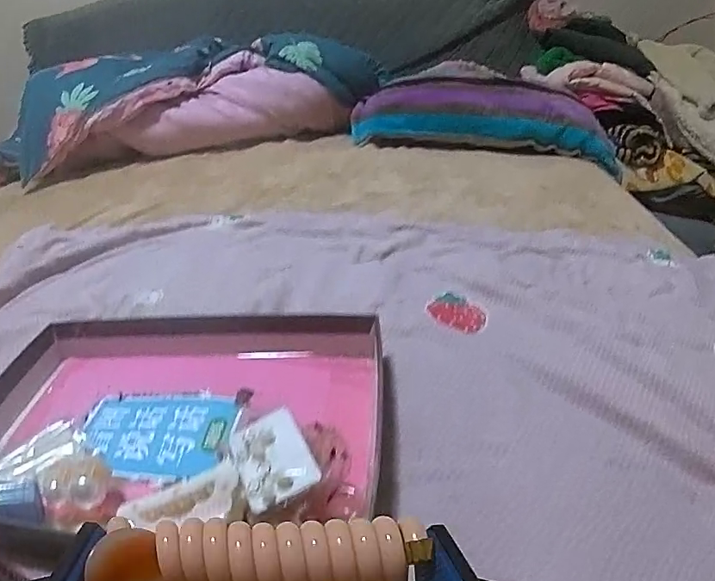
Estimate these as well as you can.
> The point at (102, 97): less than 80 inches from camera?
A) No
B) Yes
B
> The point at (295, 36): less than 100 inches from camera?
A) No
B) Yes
B
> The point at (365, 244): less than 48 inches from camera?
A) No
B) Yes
B
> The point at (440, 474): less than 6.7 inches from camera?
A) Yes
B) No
B
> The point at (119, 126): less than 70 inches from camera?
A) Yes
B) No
A
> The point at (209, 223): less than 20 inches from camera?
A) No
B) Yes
A
